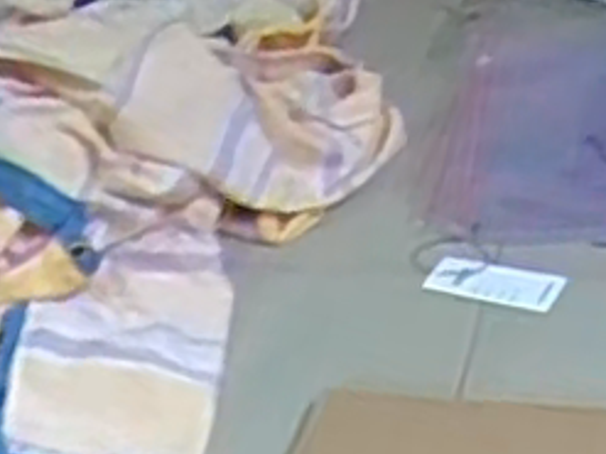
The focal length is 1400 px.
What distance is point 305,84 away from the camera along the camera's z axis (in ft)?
3.424

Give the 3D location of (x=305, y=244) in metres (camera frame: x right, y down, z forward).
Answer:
(0.002, 0.012, 0.958)

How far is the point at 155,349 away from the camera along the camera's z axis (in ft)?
2.832

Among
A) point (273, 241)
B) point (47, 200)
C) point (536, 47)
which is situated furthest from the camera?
point (536, 47)

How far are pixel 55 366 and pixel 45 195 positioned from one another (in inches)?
4.46

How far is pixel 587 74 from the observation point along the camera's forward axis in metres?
1.049

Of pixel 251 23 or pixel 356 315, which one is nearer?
pixel 356 315

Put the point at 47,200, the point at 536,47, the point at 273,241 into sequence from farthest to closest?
the point at 536,47
the point at 273,241
the point at 47,200

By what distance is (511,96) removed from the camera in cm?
104.3

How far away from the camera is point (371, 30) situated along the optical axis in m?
1.221

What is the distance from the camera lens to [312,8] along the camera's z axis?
1.186 metres

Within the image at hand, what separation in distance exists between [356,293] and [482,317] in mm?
82

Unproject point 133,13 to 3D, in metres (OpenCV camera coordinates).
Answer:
(-0.115, -0.146, 0.972)

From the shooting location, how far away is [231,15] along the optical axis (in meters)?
1.112

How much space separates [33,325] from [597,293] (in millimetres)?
355

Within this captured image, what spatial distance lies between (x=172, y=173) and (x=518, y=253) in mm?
235

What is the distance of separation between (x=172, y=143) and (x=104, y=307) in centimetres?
11.9

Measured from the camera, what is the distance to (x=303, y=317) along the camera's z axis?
92.0 cm

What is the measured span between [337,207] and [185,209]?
112 mm

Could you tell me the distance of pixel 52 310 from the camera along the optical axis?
88.0cm

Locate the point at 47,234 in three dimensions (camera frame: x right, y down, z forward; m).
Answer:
(-0.155, 0.004, 0.887)

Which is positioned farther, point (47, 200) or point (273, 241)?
point (273, 241)

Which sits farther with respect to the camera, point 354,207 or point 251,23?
point 251,23
